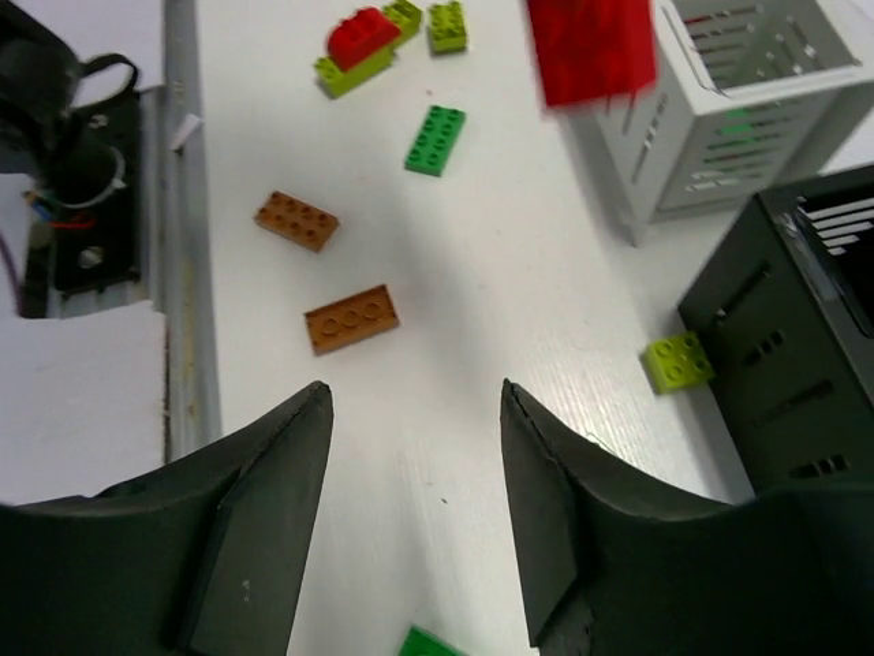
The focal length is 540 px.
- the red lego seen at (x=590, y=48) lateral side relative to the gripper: right
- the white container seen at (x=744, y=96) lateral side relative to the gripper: right
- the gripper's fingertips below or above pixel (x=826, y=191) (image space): below
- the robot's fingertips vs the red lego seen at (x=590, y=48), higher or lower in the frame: lower
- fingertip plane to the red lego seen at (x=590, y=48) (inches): 3.2
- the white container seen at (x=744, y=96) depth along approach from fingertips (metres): 0.187
